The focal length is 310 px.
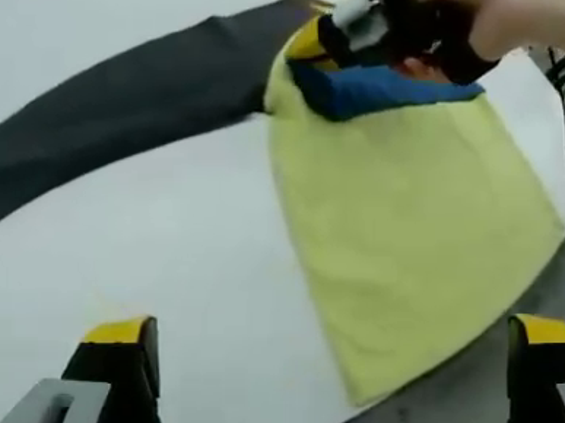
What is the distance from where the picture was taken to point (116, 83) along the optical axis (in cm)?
22.6

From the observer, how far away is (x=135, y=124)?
8.47 inches

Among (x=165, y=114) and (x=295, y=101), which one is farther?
(x=295, y=101)

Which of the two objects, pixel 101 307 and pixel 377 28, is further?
pixel 377 28

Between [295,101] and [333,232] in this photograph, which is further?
[295,101]

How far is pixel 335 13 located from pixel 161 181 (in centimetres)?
18.0

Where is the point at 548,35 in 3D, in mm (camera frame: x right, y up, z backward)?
(155, 105, -109)

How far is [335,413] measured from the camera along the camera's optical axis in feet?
0.542

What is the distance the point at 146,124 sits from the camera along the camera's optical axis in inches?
8.58

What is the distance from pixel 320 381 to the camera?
6.83 inches

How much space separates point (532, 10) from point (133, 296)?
296 millimetres

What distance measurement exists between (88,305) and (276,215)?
0.143 meters

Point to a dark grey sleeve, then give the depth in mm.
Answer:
[108,117], 212 mm

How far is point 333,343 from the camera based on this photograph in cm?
18.5

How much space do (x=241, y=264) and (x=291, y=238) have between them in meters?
0.039

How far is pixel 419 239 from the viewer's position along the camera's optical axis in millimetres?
234

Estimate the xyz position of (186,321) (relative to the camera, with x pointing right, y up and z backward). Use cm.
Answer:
(-6.0, -6.6, -17.2)

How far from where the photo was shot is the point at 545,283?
25.9cm
